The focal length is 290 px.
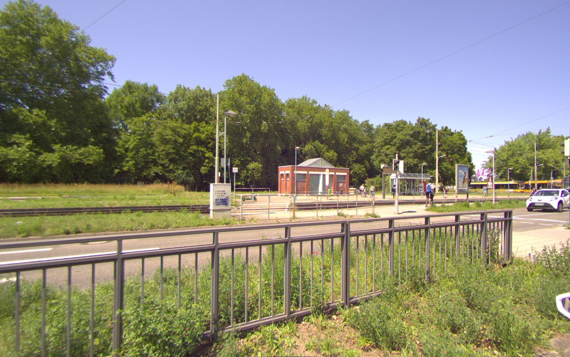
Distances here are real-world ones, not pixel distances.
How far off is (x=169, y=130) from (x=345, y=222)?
42.4m

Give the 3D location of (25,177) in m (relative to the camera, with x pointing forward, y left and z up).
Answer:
(31.72, 28.40, 0.37)

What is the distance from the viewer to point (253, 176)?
181 feet

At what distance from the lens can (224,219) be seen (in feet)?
36.1

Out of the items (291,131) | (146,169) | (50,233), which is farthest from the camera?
(291,131)

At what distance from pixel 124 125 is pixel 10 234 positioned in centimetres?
6453

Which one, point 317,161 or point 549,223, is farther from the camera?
point 317,161

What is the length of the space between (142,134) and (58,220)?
51.6m

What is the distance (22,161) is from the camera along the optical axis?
30.6m

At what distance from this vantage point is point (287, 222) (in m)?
12.2

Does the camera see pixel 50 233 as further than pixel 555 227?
No

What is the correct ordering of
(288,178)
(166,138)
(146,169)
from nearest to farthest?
(288,178), (166,138), (146,169)

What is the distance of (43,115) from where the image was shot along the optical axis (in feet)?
114

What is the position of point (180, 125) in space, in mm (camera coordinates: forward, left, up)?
(50168, 18385, 9006)

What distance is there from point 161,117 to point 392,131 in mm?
48487

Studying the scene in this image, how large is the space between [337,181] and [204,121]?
3420 centimetres

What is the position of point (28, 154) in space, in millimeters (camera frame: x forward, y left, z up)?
(31776, 28076, 2706)

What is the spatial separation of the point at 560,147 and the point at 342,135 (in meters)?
62.6

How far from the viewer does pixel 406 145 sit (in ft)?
197

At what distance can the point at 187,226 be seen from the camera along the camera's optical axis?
1023 cm

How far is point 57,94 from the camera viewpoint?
3704 cm

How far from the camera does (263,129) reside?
54.9 m

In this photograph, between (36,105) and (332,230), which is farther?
(36,105)
